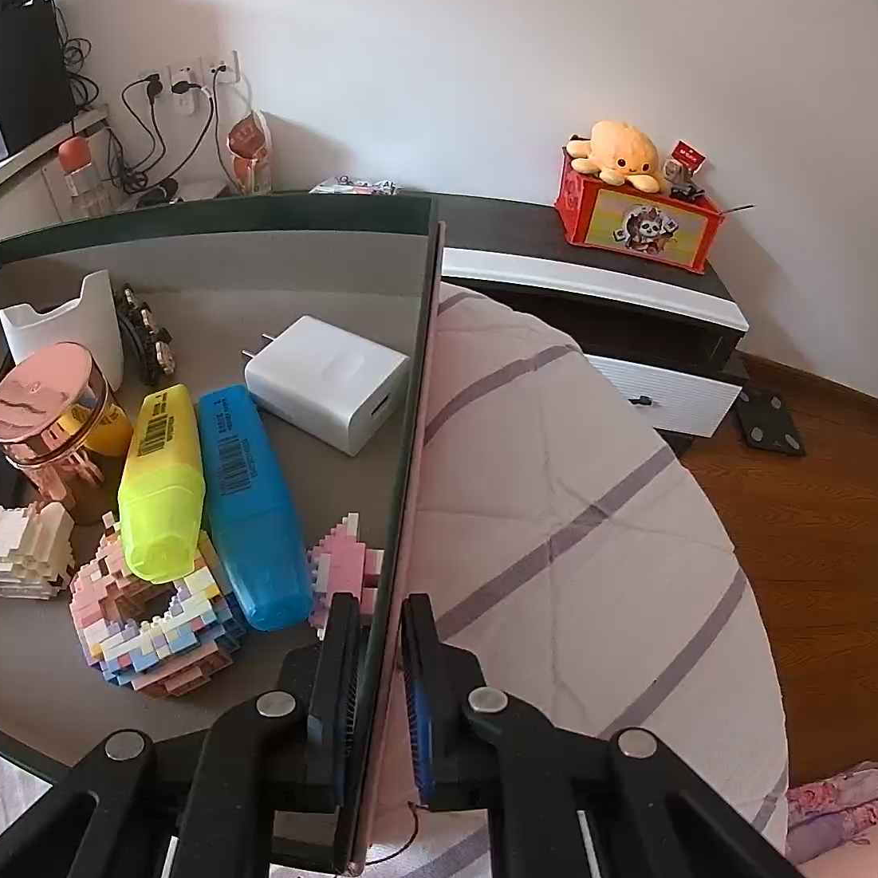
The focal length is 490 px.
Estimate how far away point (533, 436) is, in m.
0.180
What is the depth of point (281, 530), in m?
0.130
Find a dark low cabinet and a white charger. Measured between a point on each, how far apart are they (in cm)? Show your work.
Dark low cabinet: pixel (592, 259), depth ≈ 82.5 cm
White charger: pixel (328, 384), depth ≈ 16.7 cm
Gap in the image plane ≈ 60.3 cm
Depth gap = 82.5 - 16.7 = 65.8 cm
Total distance = sqrt(gap in the image plane^2 + depth gap^2) = sqrt(60.3^2 + 65.8^2) = 89.3 cm
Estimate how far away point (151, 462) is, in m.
0.133
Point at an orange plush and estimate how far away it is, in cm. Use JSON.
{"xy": [617, 175], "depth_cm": 70.4}
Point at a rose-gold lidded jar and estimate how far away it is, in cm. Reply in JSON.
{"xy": [45, 412], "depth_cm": 12.6}
